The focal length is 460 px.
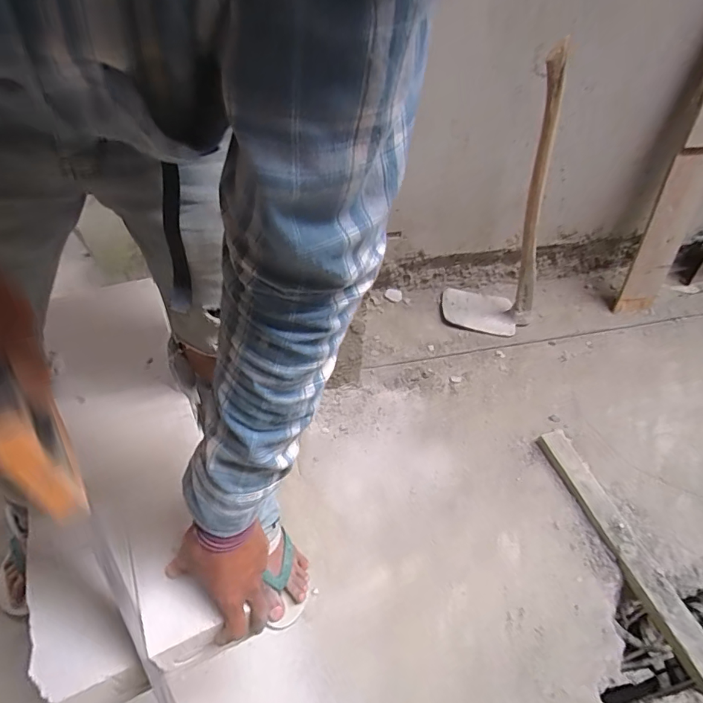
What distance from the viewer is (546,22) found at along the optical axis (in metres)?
1.007

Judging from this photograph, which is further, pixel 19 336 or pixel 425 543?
pixel 425 543

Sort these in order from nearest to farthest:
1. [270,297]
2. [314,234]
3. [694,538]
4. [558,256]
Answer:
[314,234] < [270,297] < [694,538] < [558,256]

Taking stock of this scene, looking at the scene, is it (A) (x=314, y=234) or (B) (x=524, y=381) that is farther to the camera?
(B) (x=524, y=381)

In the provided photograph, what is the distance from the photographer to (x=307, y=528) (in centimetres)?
93.2

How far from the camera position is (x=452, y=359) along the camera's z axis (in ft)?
4.297

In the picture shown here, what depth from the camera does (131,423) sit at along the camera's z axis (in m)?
0.592

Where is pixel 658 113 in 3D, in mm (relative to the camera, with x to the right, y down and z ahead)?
(789, -610, 1180)

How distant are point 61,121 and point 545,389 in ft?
3.983

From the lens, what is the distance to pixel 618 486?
3.481 feet

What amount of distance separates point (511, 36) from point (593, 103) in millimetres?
271

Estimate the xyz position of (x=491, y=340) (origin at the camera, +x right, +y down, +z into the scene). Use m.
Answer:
(0.415, -0.031, 1.365)

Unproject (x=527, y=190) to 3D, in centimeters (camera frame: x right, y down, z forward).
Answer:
(43.9, -40.1, 114.6)

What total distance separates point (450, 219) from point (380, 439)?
2.216ft

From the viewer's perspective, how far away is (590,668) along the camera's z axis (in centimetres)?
79.5

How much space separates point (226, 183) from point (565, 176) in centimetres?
128.0

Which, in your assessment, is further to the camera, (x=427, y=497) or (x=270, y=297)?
(x=427, y=497)

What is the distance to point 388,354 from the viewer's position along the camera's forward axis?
1299mm

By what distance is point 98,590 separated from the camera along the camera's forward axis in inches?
18.55

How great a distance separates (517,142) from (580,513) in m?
0.865

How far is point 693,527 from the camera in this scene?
0.995 metres

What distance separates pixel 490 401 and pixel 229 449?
96.6 cm

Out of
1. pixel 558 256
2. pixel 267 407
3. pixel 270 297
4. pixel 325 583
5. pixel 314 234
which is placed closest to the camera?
pixel 314 234
